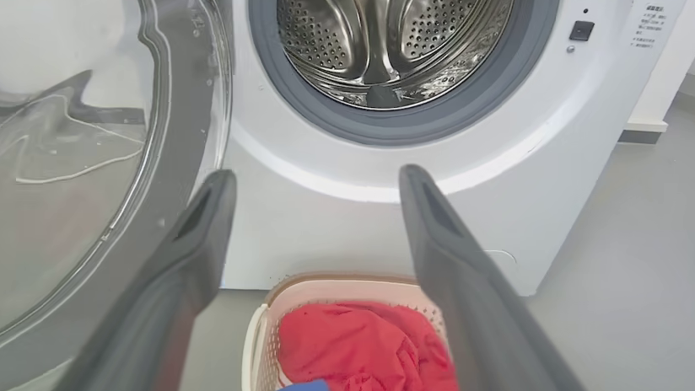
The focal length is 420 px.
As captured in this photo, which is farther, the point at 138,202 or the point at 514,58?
the point at 514,58

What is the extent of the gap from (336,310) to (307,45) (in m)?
0.52

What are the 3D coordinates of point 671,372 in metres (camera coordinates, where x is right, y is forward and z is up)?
(0.513, 0.678, -0.280)

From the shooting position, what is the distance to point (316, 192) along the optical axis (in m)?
0.56

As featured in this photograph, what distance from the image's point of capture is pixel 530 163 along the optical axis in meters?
0.55

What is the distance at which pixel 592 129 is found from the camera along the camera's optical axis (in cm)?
51.9

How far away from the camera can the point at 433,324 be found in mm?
613

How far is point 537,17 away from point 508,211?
0.892ft

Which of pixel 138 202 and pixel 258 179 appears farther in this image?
pixel 258 179

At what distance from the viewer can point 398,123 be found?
0.53 m

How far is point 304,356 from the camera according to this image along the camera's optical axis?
538 mm

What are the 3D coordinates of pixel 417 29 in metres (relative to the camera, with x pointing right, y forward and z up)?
(0.140, 0.796, 0.331)

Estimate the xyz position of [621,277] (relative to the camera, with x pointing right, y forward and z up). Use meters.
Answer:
(0.533, 0.829, -0.160)

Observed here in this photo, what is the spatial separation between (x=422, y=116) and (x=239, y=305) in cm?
42.4

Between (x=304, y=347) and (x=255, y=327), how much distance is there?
90 millimetres

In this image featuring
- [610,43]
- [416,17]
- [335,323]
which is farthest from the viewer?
[416,17]

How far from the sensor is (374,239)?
62.4 cm

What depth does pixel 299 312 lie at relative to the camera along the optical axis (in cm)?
56.9

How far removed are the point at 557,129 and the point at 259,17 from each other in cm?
38.7

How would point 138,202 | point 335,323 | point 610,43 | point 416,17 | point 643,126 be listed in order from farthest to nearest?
point 643,126 > point 416,17 > point 335,323 > point 610,43 > point 138,202

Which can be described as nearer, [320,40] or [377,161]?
[377,161]

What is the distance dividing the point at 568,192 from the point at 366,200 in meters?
0.28

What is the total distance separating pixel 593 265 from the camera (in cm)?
85.2
